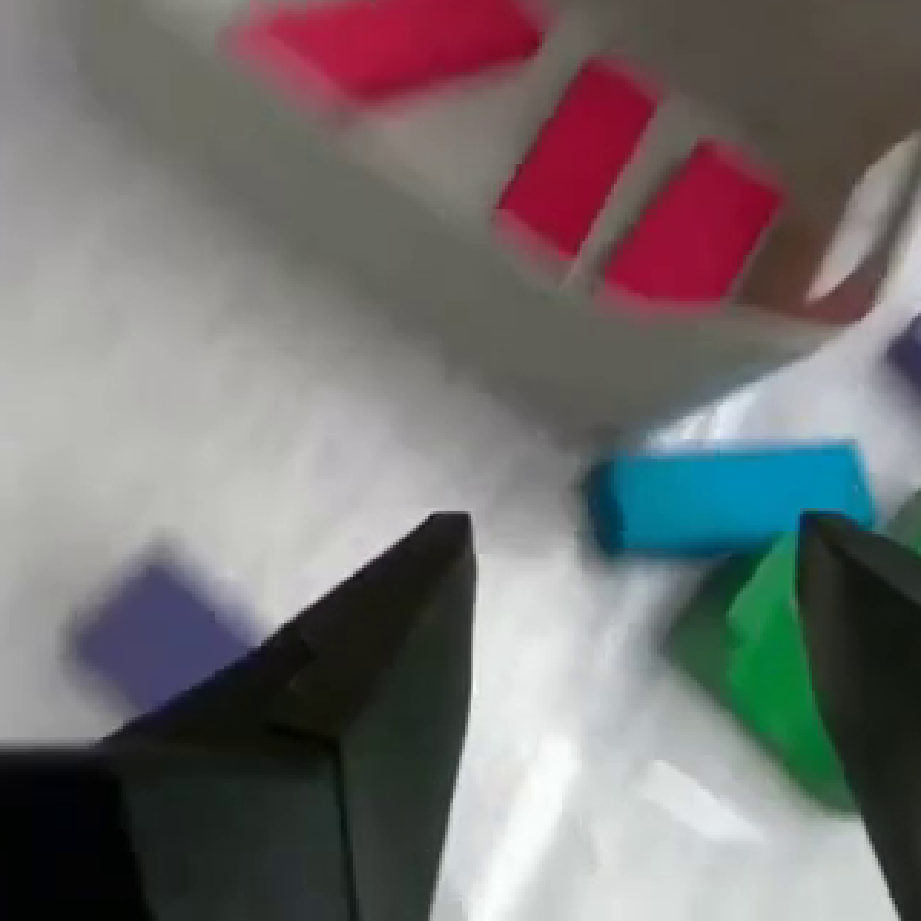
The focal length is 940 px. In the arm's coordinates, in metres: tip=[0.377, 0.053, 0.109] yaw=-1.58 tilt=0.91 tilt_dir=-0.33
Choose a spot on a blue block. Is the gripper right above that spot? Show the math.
Blue block: pixel (727, 494)
Spot straight below the gripper: (389, 715)
Error right in the image ≈ 0.077 m
Error up in the image ≈ 0.054 m
Image right, in the arm's axes = (cos(yaw), sin(yaw)) = (cos(-1.58), sin(-1.58)) = (-0.009, -1.000)
Image up, in the arm's axes = (-sin(yaw), cos(yaw)) = (1.000, -0.009)
Move = error right * image right + error up * image up = 0.077 * (-0.009, -1.000) + 0.054 * (1.000, -0.009) = (0.053, -0.077) m
New position = tip + move = (0.377, 0.053) + (0.053, -0.077) = (0.430, -0.024) m
Distance to move = sqrt(0.053^2 + (-0.077)^2) = 0.093 m
Lined up (within 0.02 m)? 0.093 >= 0.02, so no
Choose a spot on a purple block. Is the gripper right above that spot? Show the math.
Purple block: pixel (156, 626)
Spot straight below the gripper: (389, 715)
Error right in the image ≈ -0.050 m
Error up in the image ≈ 0.012 m
Image right, in the arm's axes = (cos(yaw), sin(yaw)) = (cos(-1.58), sin(-1.58)) = (-0.009, -1.000)
Image up, in the arm's axes = (-sin(yaw), cos(yaw)) = (1.000, -0.009)
Move = error right * image right + error up * image up = -0.050 * (-0.009, -1.000) + 0.012 * (1.000, -0.009) = (0.012, 0.050) m
New position = tip + move = (0.377, 0.053) + (0.012, 0.050) = (0.389, 0.103) m
Distance to move = sqrt(0.012^2 + 0.050^2) = 0.051 m
Lined up (within 0.02 m)? 0.051 >= 0.02, so no
